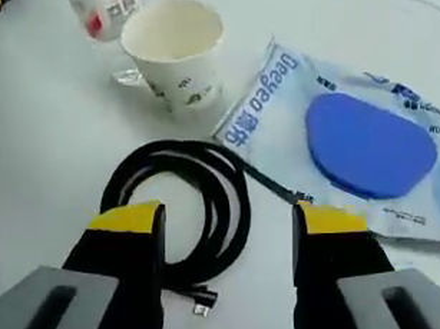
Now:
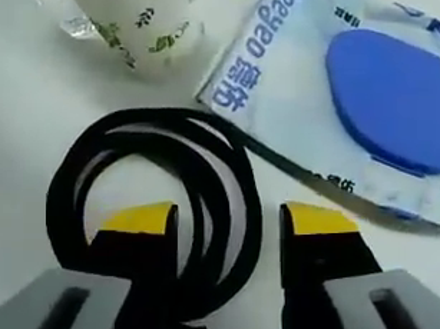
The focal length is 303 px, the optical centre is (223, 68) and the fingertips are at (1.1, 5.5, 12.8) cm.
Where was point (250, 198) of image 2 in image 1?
[244, 203]
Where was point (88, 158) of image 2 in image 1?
[131, 173]
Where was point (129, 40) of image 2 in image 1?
[171, 95]
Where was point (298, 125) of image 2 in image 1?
[281, 158]
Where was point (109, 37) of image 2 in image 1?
[157, 91]
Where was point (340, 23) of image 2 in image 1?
[320, 88]
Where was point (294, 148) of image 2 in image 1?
[277, 173]
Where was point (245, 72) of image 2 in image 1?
[248, 120]
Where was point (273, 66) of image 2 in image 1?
[267, 117]
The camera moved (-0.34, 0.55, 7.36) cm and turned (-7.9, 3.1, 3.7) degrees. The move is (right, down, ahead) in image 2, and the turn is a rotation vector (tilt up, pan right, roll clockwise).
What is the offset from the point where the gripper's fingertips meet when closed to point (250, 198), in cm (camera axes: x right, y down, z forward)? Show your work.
Same point in image 1: (244, 203)
Lens distortion: too large to triangulate
Depth by eye ≈ 12.8 cm
Right of the camera ≈ 1.2 cm
Down from the camera ≈ 5.9 cm
Offset = (right, down, depth) - fingertips = (1.2, 5.9, 12.8) - (1.1, 5.5, 12.8) = (0.1, 0.4, 0.0) cm
Between the fingers? yes
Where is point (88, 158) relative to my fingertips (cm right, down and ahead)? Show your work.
Same point in image 1: (131, 173)
Lens distortion: too large to triangulate
Depth by eye ≈ 14.7 cm
Right of the camera ≈ -7.3 cm
Down from the camera ≈ 4.9 cm
Offset = (right, down, depth) - fingertips = (-7.3, 4.9, 14.7) - (1.1, 5.5, 12.8) = (-8.4, -0.6, 1.9) cm
Between the fingers? no
